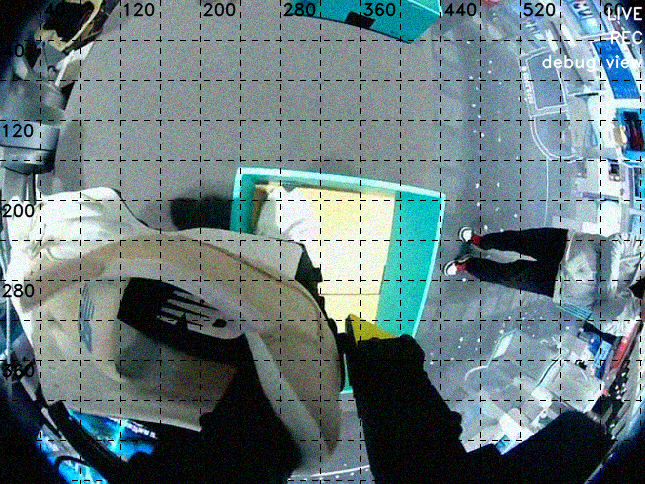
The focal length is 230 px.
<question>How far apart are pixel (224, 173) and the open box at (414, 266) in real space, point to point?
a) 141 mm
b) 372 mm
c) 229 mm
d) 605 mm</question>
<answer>b)</answer>
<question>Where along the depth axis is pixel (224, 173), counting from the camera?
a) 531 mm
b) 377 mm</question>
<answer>b)</answer>
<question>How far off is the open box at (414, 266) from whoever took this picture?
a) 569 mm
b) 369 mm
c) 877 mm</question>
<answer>b)</answer>
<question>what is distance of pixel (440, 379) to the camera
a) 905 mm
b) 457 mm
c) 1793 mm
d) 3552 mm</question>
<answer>c)</answer>
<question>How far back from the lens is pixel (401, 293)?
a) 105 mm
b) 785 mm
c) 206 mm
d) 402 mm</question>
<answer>d)</answer>
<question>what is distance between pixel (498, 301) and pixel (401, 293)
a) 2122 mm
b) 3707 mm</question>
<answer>a)</answer>
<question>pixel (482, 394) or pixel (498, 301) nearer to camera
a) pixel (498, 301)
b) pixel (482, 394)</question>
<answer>a)</answer>
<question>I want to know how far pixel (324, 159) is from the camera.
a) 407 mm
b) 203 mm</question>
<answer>a)</answer>
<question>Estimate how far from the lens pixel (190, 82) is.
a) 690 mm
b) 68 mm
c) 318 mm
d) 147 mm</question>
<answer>c)</answer>
